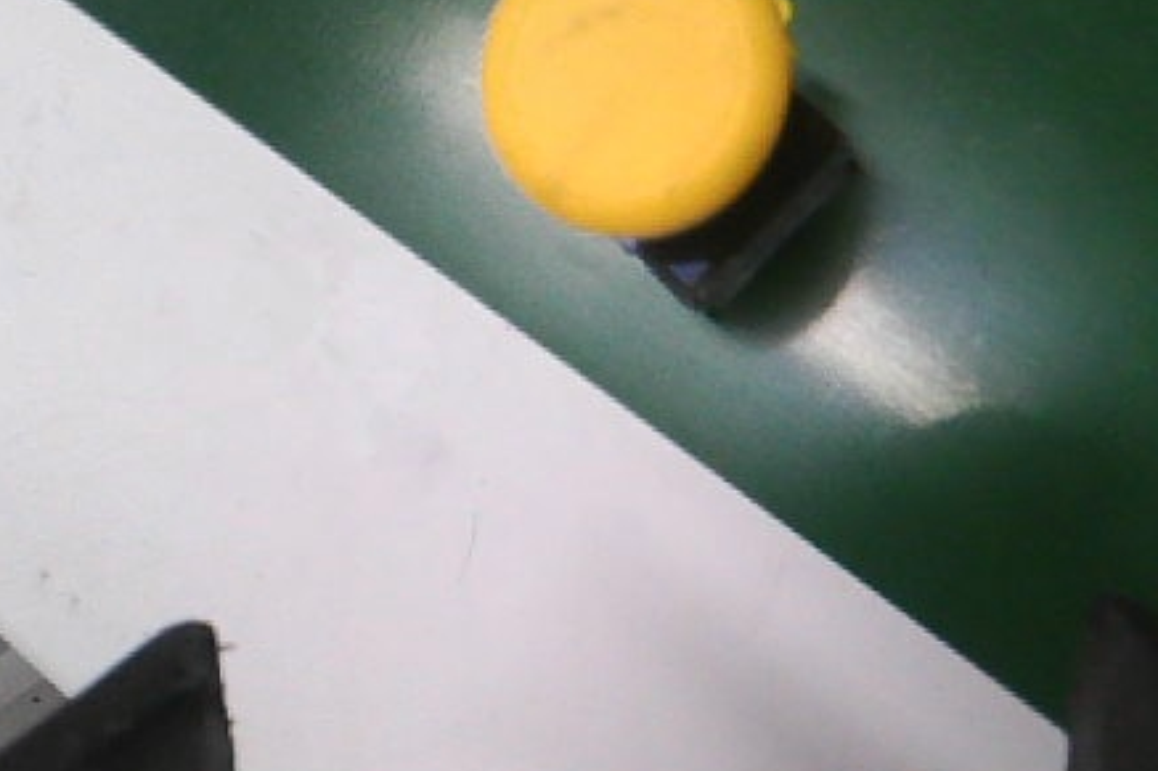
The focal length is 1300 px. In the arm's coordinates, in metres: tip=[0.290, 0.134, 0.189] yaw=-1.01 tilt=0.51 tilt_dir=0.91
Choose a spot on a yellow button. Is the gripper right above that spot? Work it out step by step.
Yellow button: at (637, 62)
Spot straight below the gripper: (824, 592)
Gap right in the image ≈ -0.008 m
Gap up in the image ≈ 0.070 m
Image right, in the arm's axes = (cos(yaw), sin(yaw)) = (cos(-1.01), sin(-1.01)) = (0.532, -0.847)
Image up, in the arm's axes = (-sin(yaw), cos(yaw)) = (0.847, 0.532)
Move = gap right · image right + gap up · image up = -0.008 · (0.532, -0.847) + 0.070 · (0.847, 0.532) = (0.055, 0.044) m
Target = tip + move = (0.290, 0.134) + (0.055, 0.044) = (0.345, 0.178) m
Distance to move = √(0.055² + 0.044²) = 0.070 m
Lined up (within 0.02 m)? 0.070 ≥ 0.02, so no
